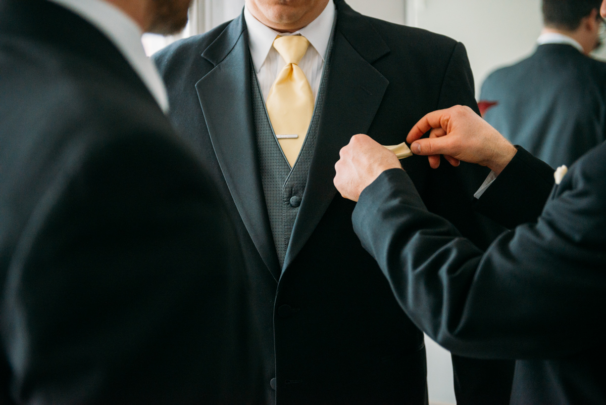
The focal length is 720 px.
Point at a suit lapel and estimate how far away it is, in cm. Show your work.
Pixel: (237, 133)
Opposite edges: (223, 31), (275, 279)
Size in the image = √((275 − 223)² + (279 − 31)²) = 253 px
True size ≈ 39.3 cm
Distance = focal length × true size / size in the image = 720 × 39.3 / 253 = 111.8 cm
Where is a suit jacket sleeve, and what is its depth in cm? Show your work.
Pixel: (518, 191)
Opposite edges: (493, 219), (544, 162)
Size in the image = √((544 − 493)² + (219 − 162)²) = 76 px
True size ≈ 11.6 cm
Distance = focal length × true size / size in the image = 720 × 11.6 / 76 = 109.9 cm
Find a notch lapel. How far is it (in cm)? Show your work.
Pixel: (340, 115)
Opposite edges: (284, 270), (366, 20)
Size in the image = √((366 − 284)² + (270 − 20)²) = 263 px
True size ≈ 41.1 cm
Distance = focal length × true size / size in the image = 720 × 41.1 / 263 = 112.5 cm
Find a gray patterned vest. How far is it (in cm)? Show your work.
Pixel: (279, 168)
Opposite edges: (281, 264), (328, 51)
Size in the image = √((328 − 281)² + (264 − 51)²) = 218 px
True size ≈ 33.5 cm
Distance = focal length × true size / size in the image = 720 × 33.5 / 218 = 110.6 cm
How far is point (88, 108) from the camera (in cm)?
65.0
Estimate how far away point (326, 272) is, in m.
1.099
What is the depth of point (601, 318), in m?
0.819
